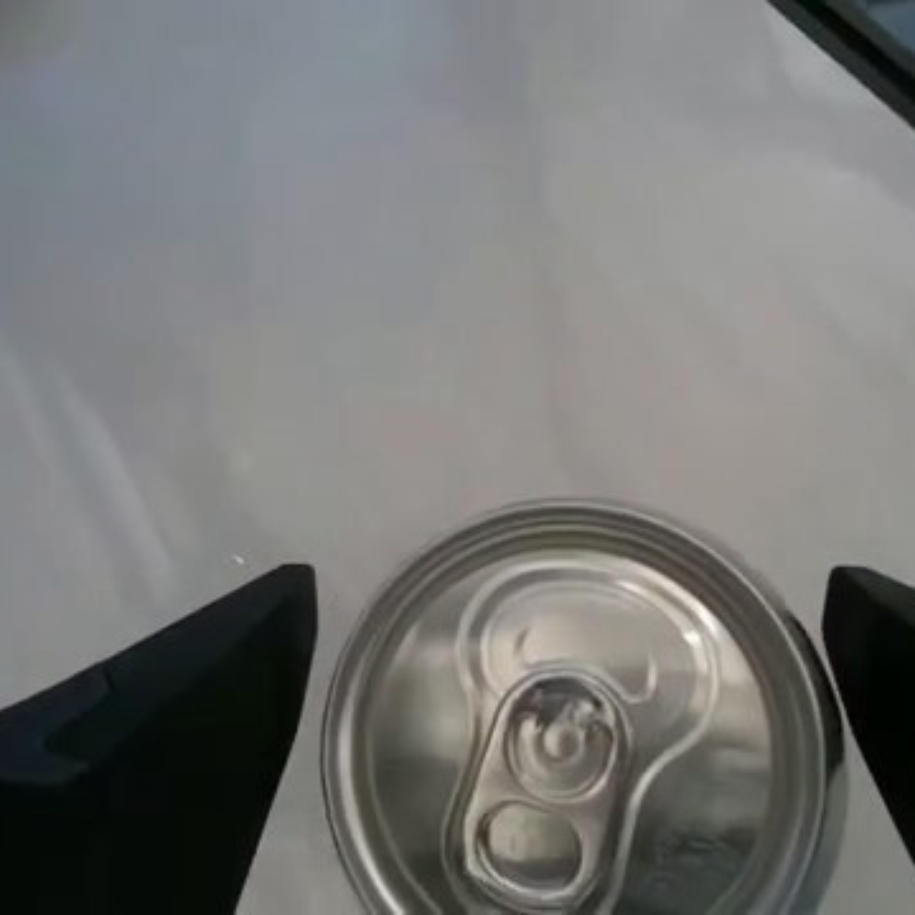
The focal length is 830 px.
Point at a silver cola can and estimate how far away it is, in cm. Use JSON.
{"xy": [588, 745], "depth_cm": 9.0}
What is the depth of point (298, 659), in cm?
9.9
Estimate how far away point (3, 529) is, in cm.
25.6
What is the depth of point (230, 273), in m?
0.27
